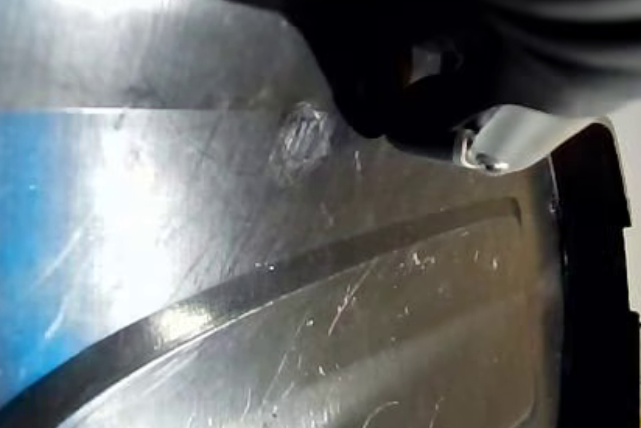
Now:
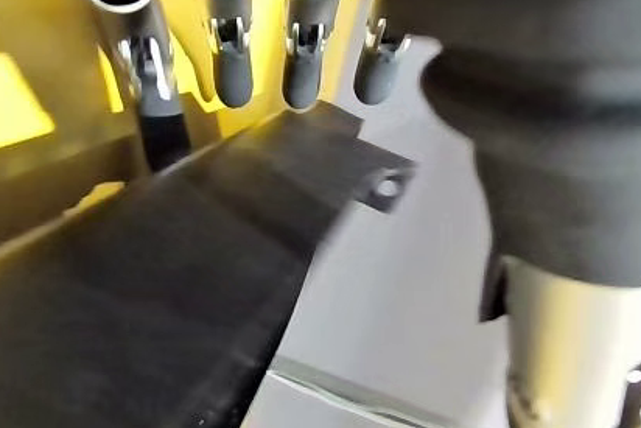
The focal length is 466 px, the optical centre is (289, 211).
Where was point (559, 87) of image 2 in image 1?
on the gripper
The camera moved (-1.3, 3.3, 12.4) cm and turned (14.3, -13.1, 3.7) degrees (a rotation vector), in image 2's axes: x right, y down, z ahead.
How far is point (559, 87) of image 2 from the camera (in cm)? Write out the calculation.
Match in image 1: it moves with the camera, so can't triangulate
Depth ≈ 5.1 cm
